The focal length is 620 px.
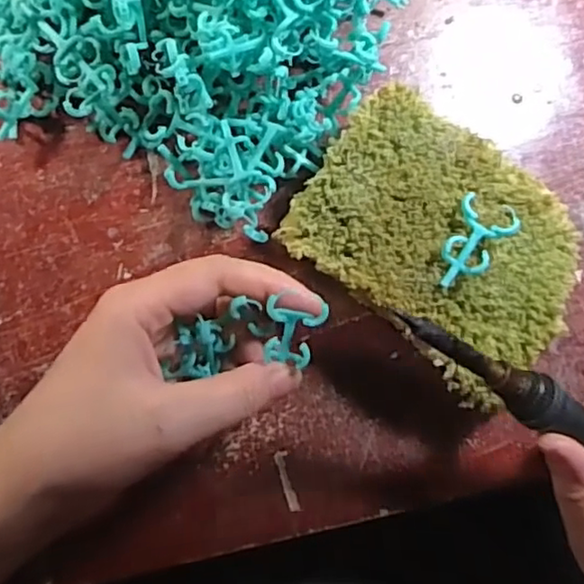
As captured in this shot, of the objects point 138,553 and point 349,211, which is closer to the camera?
point 349,211

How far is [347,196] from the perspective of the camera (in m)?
0.272

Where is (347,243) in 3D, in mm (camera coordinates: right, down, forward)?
(24, -21, 271)

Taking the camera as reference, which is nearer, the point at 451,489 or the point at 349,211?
the point at 349,211

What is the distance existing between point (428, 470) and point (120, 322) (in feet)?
0.561

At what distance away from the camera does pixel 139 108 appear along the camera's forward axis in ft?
0.958

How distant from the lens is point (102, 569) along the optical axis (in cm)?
29.8

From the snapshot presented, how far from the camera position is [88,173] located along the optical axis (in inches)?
11.78

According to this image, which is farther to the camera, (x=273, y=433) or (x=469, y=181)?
(x=273, y=433)

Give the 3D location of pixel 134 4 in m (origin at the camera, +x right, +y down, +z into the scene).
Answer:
(-0.068, -0.125, 0.261)

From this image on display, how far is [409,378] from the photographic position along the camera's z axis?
1.032ft

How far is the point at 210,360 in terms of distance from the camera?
0.273 metres

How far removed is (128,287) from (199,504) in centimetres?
11.9

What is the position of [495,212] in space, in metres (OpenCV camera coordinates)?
(0.090, -0.035, 0.276)

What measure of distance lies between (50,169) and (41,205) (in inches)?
0.72

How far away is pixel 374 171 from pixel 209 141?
79 millimetres

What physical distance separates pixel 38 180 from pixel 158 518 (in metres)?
0.173

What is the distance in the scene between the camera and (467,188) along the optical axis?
0.275m

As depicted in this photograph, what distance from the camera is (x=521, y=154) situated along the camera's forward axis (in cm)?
32.0

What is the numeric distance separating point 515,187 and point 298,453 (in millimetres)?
161

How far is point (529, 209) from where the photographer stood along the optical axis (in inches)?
11.05
